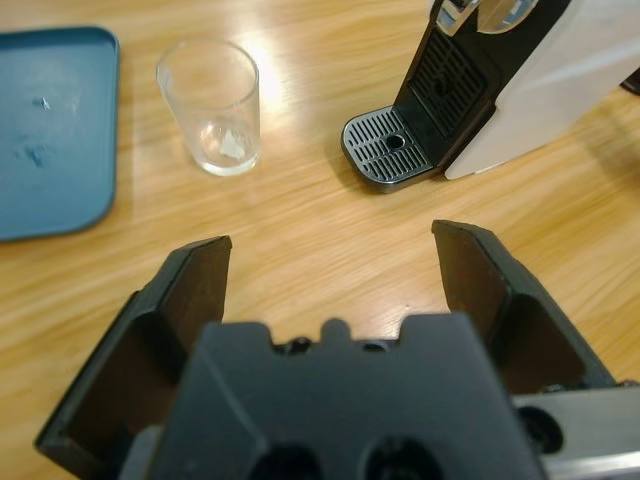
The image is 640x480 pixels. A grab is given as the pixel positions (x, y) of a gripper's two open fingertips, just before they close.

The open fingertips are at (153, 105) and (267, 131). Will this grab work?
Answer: Yes

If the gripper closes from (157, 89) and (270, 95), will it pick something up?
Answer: Yes

